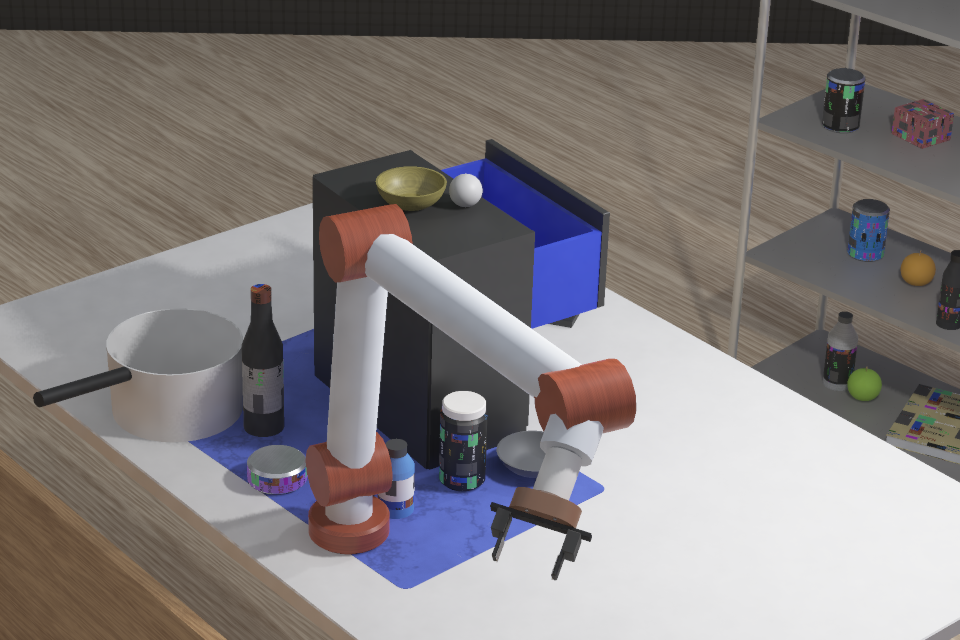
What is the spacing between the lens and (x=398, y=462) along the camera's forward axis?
10.102 feet

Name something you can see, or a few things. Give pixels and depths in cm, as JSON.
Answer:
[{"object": "bowl", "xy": [411, 187], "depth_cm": 324.2}, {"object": "can", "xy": [276, 469], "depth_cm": 315.2}]

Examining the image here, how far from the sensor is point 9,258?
511.5 centimetres

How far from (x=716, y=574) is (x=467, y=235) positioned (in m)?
0.582

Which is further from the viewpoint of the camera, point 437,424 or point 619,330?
point 619,330

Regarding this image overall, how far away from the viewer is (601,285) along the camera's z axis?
129.38 inches

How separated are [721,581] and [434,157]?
2793 mm

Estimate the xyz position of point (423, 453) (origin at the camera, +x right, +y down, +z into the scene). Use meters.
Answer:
(-0.081, 0.192, 3.221)

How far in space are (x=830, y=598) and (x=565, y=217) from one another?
2.292 feet

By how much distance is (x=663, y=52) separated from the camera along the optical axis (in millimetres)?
6314

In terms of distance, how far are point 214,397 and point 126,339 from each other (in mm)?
194

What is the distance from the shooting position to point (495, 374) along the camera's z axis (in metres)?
3.222

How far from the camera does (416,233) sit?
3.135 meters

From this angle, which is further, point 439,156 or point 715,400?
point 439,156

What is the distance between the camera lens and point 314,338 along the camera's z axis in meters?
3.419

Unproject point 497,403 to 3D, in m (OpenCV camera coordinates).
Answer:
(0.025, 0.121, 3.249)

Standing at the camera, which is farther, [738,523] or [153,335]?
[153,335]

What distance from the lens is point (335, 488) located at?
9.782 ft
